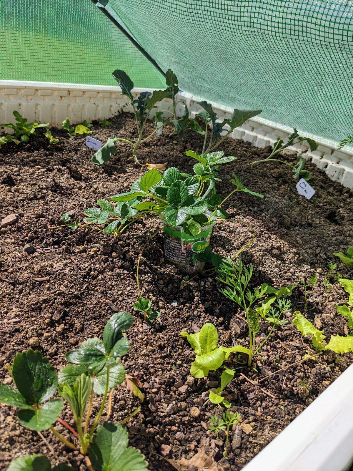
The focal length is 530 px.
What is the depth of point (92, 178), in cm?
120.0
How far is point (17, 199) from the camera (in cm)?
106.3
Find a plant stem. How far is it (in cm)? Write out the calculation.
Position in the image: (101, 406)
Endpoints: (91, 437), (108, 368)
Size in the image = √((108 − 91)² + (437 − 368)²) = 71 px
True size ≈ 8.7 cm
Depth = focal length × true size ÷ size in the image = 530 × 8.7 ÷ 71 = 64.9 cm
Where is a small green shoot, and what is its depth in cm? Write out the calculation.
Position in the image: (223, 426)
Endpoints: (223, 455), (229, 404)
Size in the image = √((229 − 223)² + (455 − 404)²) = 51 px
True size ≈ 7.1 cm
Depth = focal length × true size ÷ size in the image = 530 × 7.1 ÷ 51 = 73.8 cm
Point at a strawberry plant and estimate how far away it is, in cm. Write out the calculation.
Position in the image: (167, 199)
Endpoints: (64, 225), (239, 180)
Size in the image = √((239 − 64)² + (225 − 180)²) = 181 px
True size ≈ 30.2 cm
Depth = focal length × true size ÷ size in the image = 530 × 30.2 ÷ 181 = 88.4 cm
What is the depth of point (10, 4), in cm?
116.9
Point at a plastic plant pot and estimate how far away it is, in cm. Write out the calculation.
Position in the image: (187, 246)
Endpoints: (174, 264), (211, 213)
Size in the image = √((211 − 174)² + (264 − 213)²) = 63 px
True size ≈ 10.9 cm
Depth = focal length × true size ÷ size in the image = 530 × 10.9 ÷ 63 = 91.7 cm
